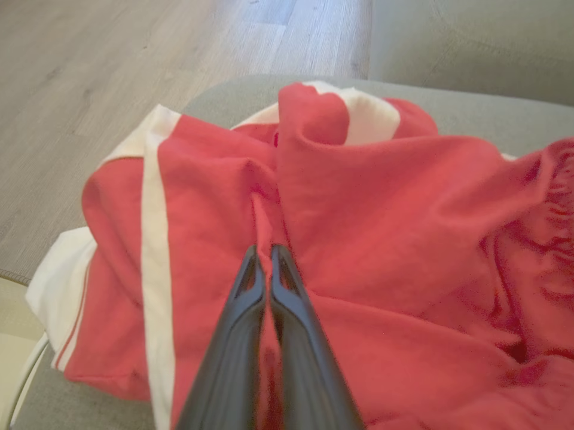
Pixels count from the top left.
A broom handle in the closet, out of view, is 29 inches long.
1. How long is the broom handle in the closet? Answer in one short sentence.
The broom handle is 29 inches long.
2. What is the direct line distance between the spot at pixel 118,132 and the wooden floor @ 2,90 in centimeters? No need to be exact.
47 cm
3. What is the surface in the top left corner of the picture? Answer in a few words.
A wood-look floor
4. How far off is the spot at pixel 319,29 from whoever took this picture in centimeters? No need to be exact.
98 cm
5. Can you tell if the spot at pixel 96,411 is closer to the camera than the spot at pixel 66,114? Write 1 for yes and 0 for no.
1
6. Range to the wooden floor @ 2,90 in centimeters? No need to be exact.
82 cm
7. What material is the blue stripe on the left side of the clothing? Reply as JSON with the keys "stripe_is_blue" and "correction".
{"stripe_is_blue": false, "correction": "The stripe is white, not blue."}
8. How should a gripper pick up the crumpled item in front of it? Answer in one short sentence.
Pinch a raised fold of the fabric and lift it slowly so it doesn't snag or slip.
